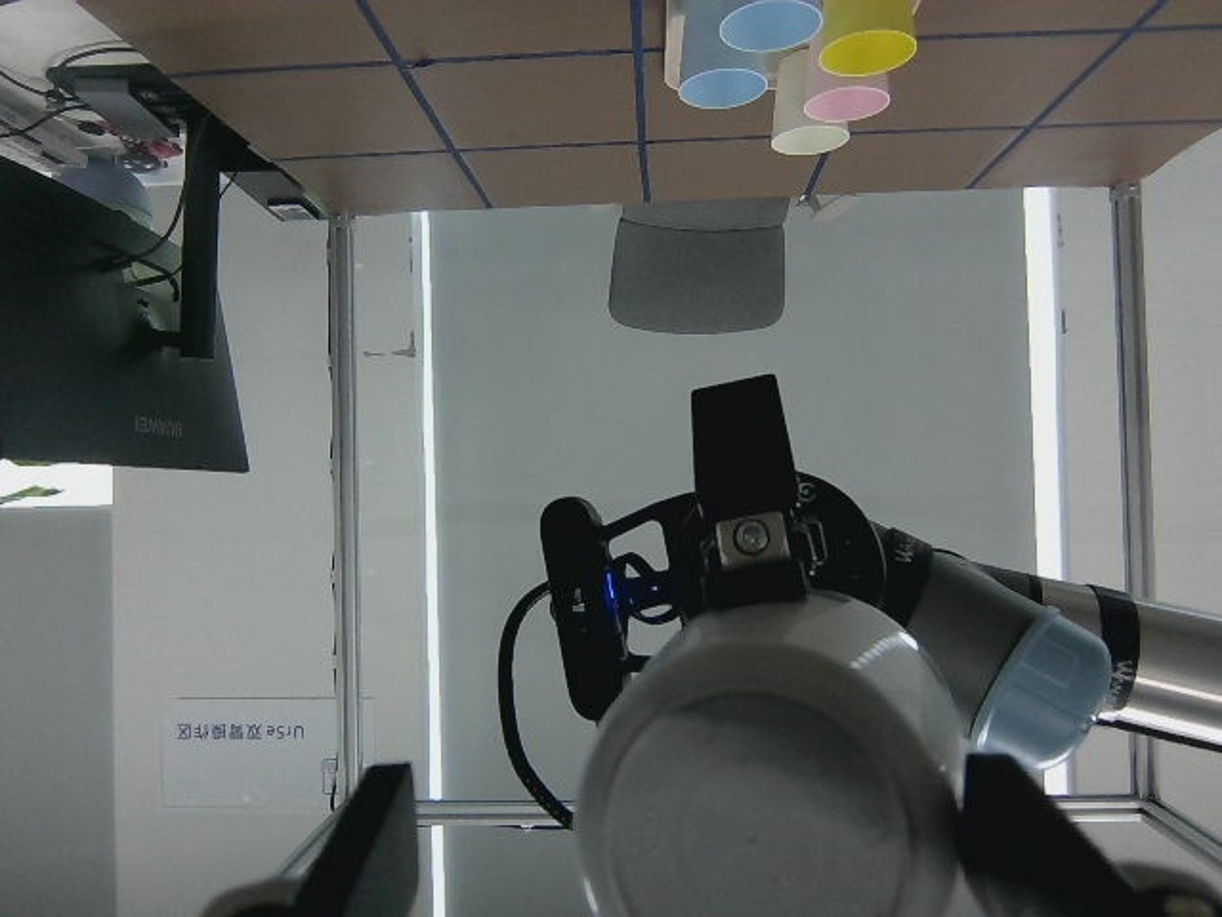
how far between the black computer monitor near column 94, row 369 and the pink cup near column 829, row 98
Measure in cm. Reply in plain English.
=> It comes to 82.5 cm.
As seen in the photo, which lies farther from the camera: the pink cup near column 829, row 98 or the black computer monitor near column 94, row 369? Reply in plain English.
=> The black computer monitor is deeper.
